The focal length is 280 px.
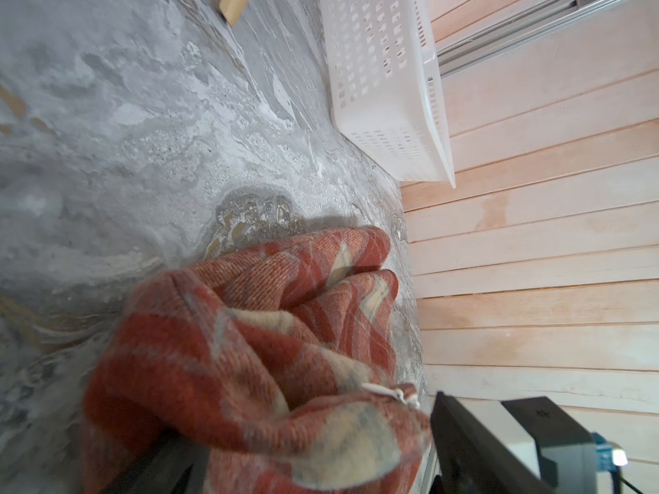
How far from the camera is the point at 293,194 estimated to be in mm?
227

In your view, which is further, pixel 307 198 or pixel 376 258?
pixel 376 258

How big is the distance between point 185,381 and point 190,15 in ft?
0.609

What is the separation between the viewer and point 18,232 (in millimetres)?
86

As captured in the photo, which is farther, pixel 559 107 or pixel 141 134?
pixel 559 107

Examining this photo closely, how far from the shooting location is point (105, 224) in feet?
0.353

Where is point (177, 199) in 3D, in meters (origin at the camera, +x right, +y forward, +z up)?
(-0.076, 0.136, 0.022)

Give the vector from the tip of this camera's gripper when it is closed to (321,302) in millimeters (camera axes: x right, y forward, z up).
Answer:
(-4, 101, 15)

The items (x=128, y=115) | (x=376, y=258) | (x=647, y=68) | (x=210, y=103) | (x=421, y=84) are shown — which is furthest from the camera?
(x=647, y=68)

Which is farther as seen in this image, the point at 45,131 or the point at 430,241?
the point at 430,241

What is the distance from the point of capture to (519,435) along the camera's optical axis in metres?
0.125

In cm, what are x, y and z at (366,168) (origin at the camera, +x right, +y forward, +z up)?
(5.2, 40.1, 10.5)

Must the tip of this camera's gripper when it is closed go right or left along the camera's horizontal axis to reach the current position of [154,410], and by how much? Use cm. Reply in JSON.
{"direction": "left", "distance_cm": 4.3}

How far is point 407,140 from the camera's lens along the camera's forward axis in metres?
0.312

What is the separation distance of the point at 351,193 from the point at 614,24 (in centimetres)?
53.8

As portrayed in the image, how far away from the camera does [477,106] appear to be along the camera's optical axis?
562mm

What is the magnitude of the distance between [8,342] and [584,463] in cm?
21.5

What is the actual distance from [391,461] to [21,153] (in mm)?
161

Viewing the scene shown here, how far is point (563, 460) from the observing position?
11.6 cm

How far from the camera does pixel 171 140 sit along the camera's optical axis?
0.138 metres

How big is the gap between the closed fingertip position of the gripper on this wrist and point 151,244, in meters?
0.098

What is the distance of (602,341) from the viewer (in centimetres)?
48.8

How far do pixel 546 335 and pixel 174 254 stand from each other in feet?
2.094

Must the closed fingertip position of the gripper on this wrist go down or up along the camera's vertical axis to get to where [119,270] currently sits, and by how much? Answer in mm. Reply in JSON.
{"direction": "up", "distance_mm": 43}

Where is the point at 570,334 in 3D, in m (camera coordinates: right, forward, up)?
(0.436, 0.508, -0.148)

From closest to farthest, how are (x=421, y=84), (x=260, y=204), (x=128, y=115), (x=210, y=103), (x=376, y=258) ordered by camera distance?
(x=128, y=115)
(x=210, y=103)
(x=260, y=204)
(x=421, y=84)
(x=376, y=258)

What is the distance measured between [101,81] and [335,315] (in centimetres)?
16.8
